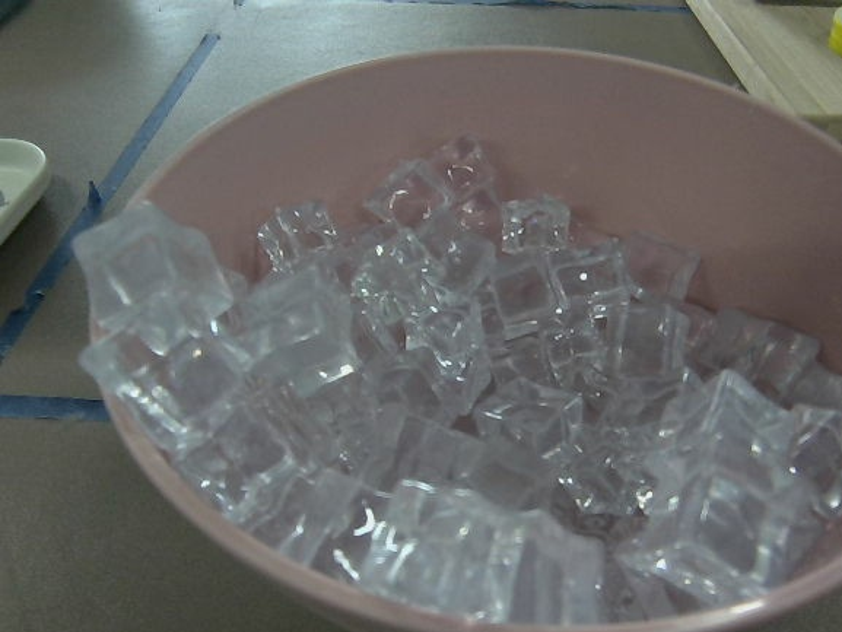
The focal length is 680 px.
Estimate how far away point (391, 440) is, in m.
0.163
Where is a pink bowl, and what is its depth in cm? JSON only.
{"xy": [812, 244], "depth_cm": 20.3}
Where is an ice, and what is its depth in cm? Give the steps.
Location: (536, 222)
Edges: (503, 225), (569, 220)
Apparent span = √((569 - 503)² + (225 - 220)²) = 66 px
Actual span ≈ 2.3 cm
Depth = focal length · actual span / apparent span = 680 · 2.3 / 66 = 23.7 cm
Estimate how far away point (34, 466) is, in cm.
23.1
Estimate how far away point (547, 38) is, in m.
0.470
